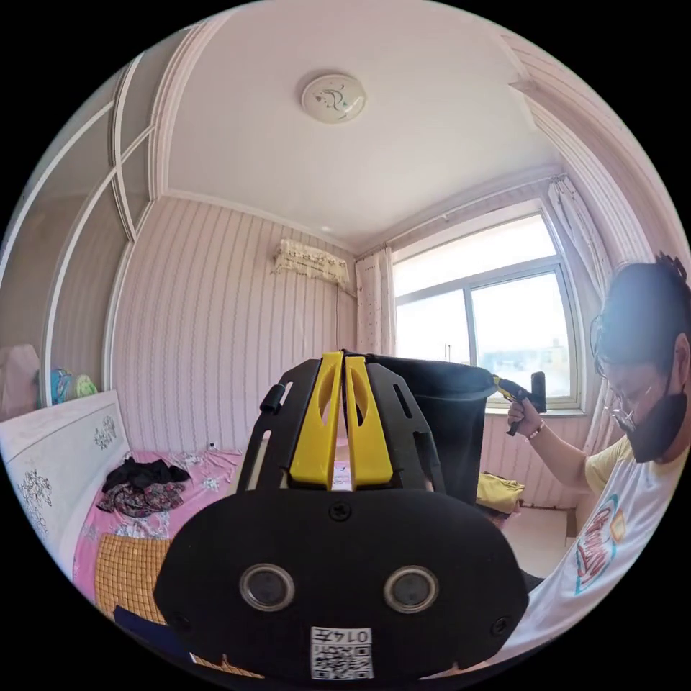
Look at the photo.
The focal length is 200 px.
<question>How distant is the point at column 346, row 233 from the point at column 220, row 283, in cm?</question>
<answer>142.7 centimeters.</answer>
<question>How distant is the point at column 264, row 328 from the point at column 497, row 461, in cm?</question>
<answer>228.2 centimeters.</answer>
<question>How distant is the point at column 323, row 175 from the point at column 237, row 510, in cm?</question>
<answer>191.7 centimeters.</answer>
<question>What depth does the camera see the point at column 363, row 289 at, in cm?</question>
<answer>229.3 centimeters.</answer>
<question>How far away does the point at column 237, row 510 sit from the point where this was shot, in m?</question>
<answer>0.042 meters.</answer>
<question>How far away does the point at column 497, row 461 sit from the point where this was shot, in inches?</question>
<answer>48.6 inches.</answer>
